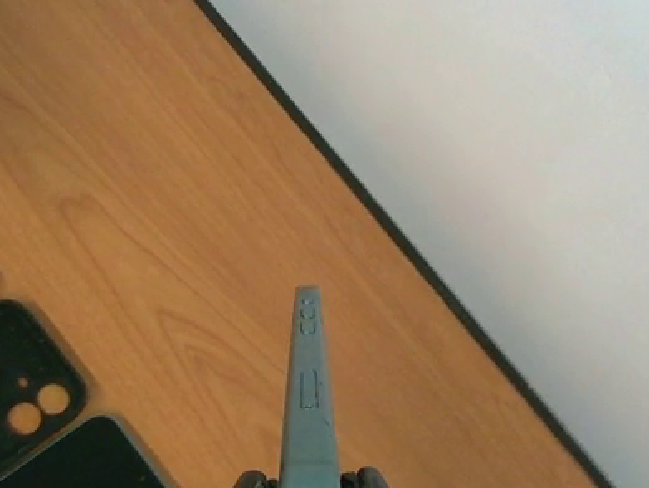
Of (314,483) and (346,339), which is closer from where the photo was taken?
(314,483)

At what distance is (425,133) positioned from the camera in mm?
501

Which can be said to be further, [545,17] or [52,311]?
[545,17]

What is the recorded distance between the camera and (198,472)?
35.4 centimetres

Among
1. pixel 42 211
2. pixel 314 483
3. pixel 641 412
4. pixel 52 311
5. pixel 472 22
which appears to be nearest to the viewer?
pixel 314 483

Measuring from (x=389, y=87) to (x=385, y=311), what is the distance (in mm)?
170

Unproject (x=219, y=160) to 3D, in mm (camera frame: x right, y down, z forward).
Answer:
(-76, -60, 473)

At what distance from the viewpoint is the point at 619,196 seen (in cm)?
43.1

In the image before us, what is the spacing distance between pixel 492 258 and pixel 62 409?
1.093ft

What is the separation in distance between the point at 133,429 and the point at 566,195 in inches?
12.58

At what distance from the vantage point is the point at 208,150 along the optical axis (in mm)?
472

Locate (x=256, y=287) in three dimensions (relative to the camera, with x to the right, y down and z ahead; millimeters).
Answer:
(-46, 30, 434)

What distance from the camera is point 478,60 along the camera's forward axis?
17.69 inches

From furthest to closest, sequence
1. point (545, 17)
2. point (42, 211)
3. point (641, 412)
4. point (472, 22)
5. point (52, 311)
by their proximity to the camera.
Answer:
point (641, 412), point (472, 22), point (545, 17), point (42, 211), point (52, 311)

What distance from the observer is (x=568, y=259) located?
473mm

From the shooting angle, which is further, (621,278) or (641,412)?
(641,412)

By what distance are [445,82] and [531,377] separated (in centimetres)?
25.1

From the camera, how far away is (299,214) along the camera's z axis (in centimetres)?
48.5

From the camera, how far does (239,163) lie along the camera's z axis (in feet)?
1.58

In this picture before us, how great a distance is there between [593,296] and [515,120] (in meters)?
0.14

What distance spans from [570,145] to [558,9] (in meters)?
0.09

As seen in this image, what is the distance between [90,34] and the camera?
46.9cm

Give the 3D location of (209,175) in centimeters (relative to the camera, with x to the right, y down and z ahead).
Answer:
(-8.2, -4.8, 46.1)
